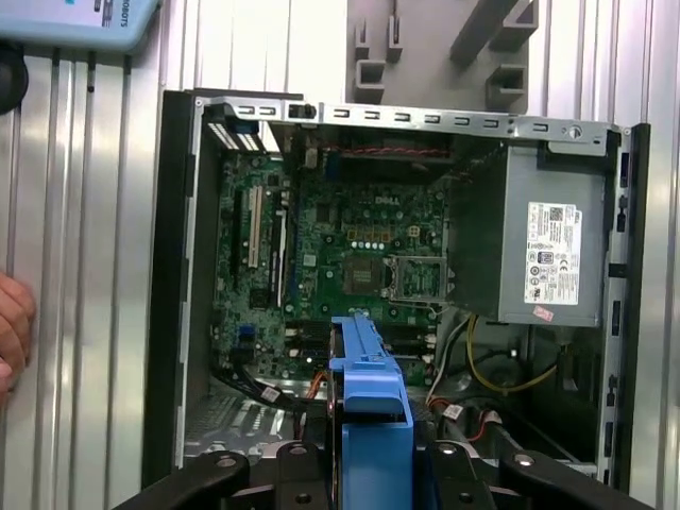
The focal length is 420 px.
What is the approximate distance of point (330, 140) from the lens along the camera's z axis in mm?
341

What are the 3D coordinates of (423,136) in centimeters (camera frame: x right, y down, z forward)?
(6.4, -9.2, 31.5)

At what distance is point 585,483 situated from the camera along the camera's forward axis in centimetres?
9.9

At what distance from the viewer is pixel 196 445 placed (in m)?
0.327

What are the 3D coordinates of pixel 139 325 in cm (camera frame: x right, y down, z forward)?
(-22.3, 7.4, 47.3)

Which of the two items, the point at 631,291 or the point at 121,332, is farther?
the point at 121,332

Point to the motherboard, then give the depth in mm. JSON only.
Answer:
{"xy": [351, 244], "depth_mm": 456}

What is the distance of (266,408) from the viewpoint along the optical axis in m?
0.419

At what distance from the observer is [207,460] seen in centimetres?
10.6

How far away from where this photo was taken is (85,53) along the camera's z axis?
0.473 m

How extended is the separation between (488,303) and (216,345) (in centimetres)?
28.1

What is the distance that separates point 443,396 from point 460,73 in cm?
36.3

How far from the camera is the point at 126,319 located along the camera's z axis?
18.61 inches

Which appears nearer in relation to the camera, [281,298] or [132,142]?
[281,298]

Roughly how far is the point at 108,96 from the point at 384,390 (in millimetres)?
493

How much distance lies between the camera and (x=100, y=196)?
473 mm

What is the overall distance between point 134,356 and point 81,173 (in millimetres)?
215

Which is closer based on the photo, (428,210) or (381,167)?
(381,167)
